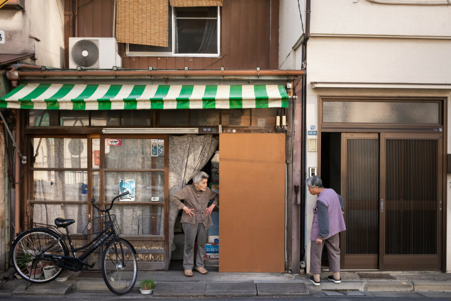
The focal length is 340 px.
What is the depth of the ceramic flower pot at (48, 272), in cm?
599.6
